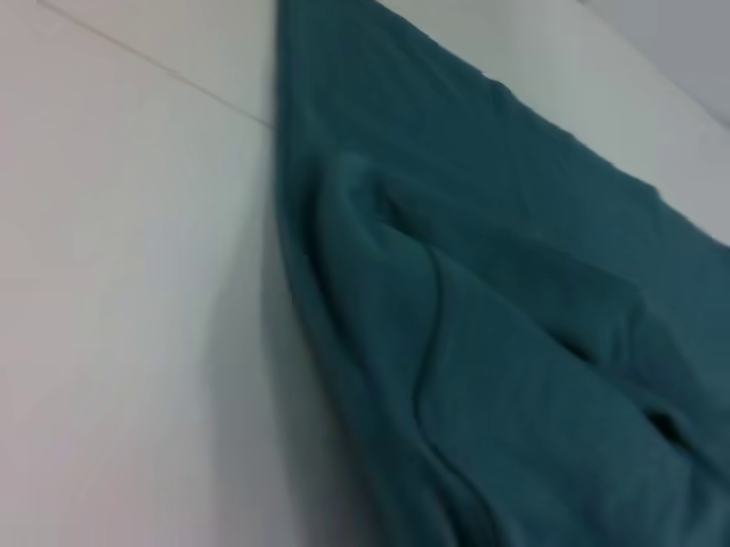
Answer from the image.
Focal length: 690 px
Q: The spot at pixel (x=397, y=353) is how far from the spot at pixel (x=310, y=497)? [m] Answer in a sentence.
A: The distance is about 0.068 m.
Q: distance the spot at pixel (x=697, y=272) and the spot at pixel (x=276, y=262)
[m] Tell me briefly.
A: approx 0.426 m
Q: How much further from the camera does the spot at pixel (x=276, y=262) appear to be than the spot at pixel (x=317, y=525)? [m] Tell me briefly.
A: 0.053 m more distance.
Q: does the spot at pixel (x=697, y=272) sit further than 0.4 m away from the lens
(yes/no)
A: yes
Q: What's the z-distance of the spot at pixel (x=397, y=353) from the camera? [m] Tell me briefly.
A: About 0.264 m from the camera.
Q: From where the camera stands, is the spot at pixel (x=692, y=331) or the spot at pixel (x=310, y=497) closer? Tell me briefly.
A: the spot at pixel (x=310, y=497)
Q: camera to the spot at pixel (x=521, y=476) distance pls
[m] Tell me briefly.
A: Estimated at 0.273 m.
Q: how far is it the spot at pixel (x=521, y=476) to the spot at pixel (x=317, y=525)
[m] Tell me briefly.
A: Around 0.097 m.
